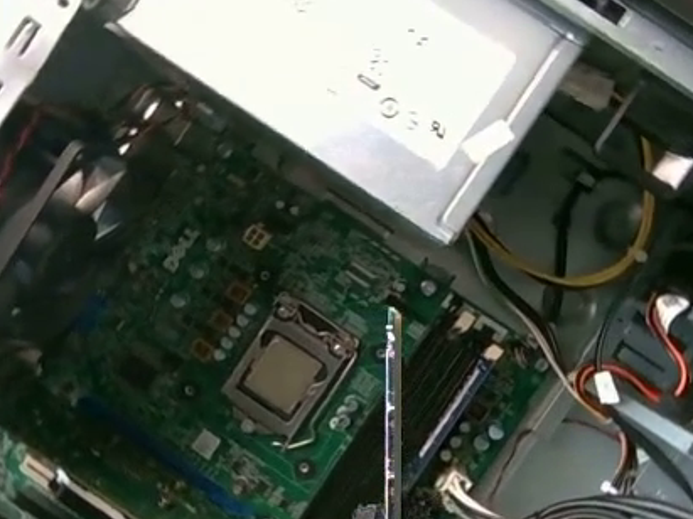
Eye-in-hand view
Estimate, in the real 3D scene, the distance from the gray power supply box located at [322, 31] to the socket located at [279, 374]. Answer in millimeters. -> About 195 mm.
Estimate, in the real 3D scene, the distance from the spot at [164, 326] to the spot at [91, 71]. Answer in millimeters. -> About 160 mm.
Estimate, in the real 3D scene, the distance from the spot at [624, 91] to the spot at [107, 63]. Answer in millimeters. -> About 197 mm.
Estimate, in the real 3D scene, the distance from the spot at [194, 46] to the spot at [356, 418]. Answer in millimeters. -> About 216 mm.
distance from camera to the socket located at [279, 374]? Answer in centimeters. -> 35.5 cm.
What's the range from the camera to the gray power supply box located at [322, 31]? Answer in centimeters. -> 21.8 cm.
